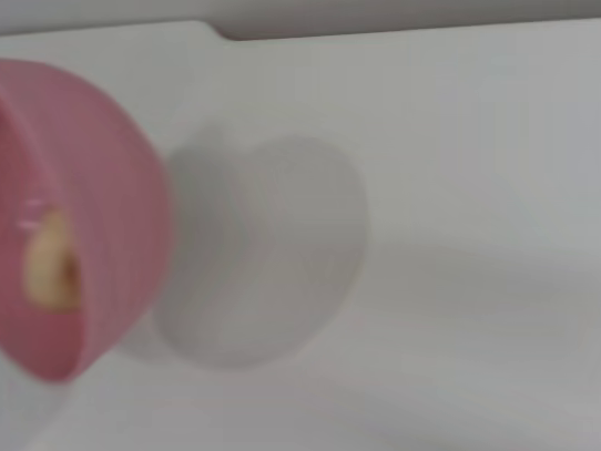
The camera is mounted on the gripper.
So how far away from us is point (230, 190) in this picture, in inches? 17.7 inches
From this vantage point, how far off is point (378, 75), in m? 0.432 metres
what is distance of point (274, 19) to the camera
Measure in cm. 51.1 centimetres
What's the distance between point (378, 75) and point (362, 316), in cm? 16.3 centimetres
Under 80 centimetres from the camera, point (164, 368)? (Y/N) Y
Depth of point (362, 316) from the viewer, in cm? 35.8 centimetres
